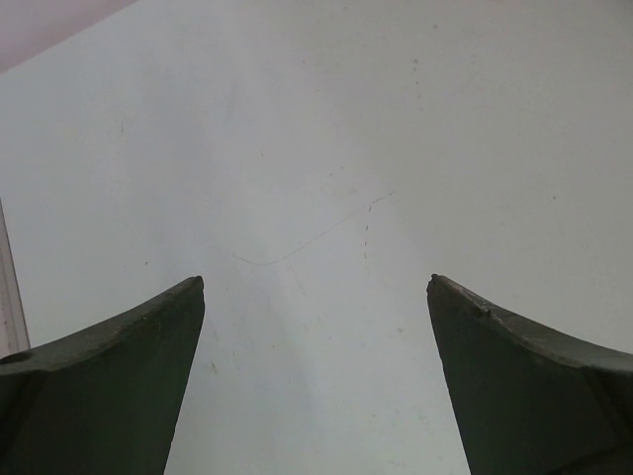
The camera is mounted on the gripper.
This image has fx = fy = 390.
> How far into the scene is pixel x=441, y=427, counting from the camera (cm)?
30.4 centimeters
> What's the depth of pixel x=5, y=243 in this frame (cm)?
42.3 centimeters
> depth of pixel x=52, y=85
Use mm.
472 millimeters
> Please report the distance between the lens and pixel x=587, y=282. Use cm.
31.6 centimeters
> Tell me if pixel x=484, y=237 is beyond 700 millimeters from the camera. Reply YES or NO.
NO
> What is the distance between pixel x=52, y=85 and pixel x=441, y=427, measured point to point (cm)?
57.0 centimeters
